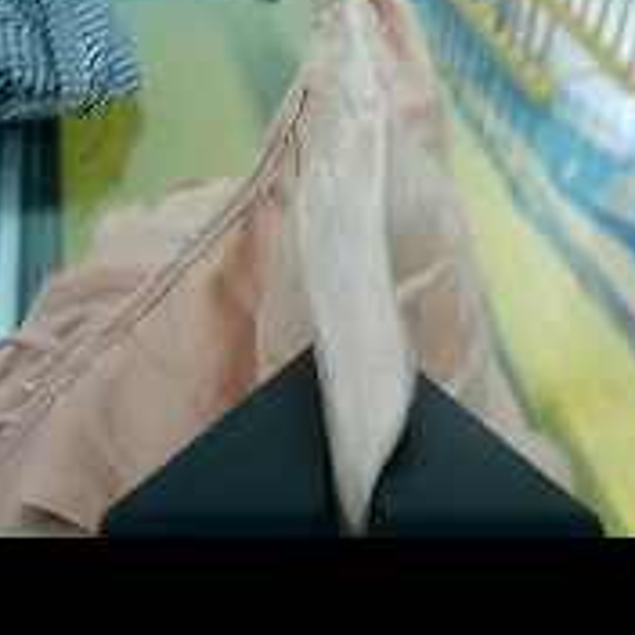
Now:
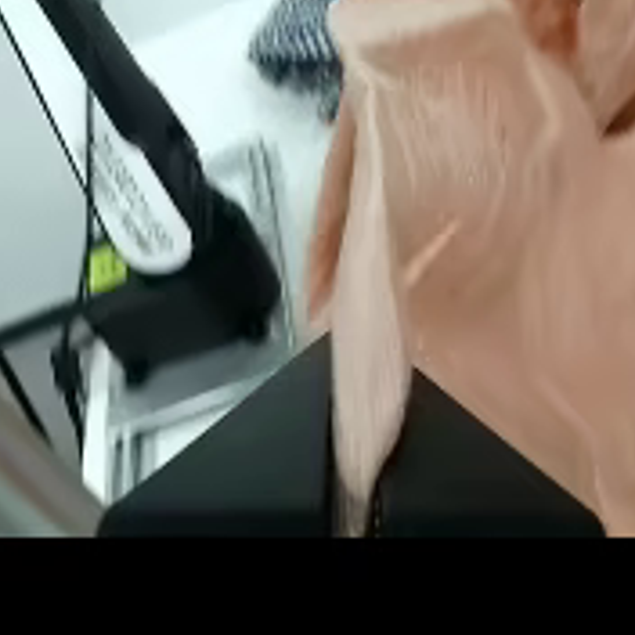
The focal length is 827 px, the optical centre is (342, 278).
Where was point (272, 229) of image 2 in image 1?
out of view
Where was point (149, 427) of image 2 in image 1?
out of view
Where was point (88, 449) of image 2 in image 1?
out of view
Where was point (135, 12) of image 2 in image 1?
out of view
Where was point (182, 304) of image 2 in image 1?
out of view
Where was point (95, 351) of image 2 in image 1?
out of view
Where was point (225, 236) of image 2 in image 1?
out of view
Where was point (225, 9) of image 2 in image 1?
out of view
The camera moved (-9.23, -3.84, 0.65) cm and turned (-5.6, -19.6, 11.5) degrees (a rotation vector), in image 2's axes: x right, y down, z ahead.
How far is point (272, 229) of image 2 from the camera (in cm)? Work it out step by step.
Match in image 1: out of view, so can't triangulate
Estimated depth ~ 74.7 cm
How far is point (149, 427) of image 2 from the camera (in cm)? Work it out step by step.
Match in image 1: out of view, so can't triangulate
Estimated depth ~ 64.5 cm
